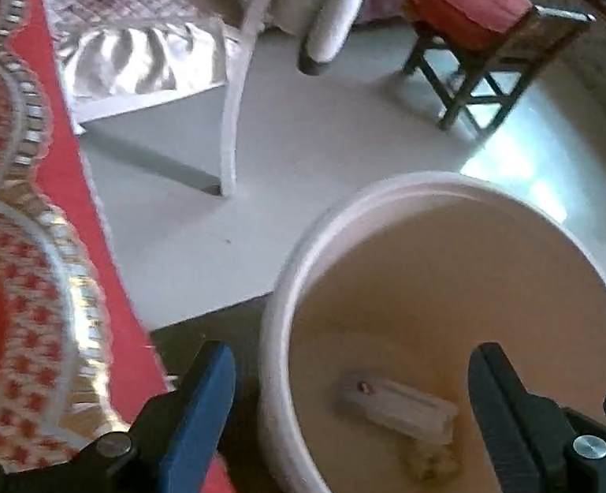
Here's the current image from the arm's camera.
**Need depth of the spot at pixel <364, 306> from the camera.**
Approximately 471 millimetres

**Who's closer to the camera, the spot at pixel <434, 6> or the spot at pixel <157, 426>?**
The spot at pixel <157, 426>

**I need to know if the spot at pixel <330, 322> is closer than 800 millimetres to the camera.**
Yes

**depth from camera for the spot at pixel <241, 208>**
Approximately 1116 millimetres

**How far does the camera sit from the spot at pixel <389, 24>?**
Approximately 1625 millimetres

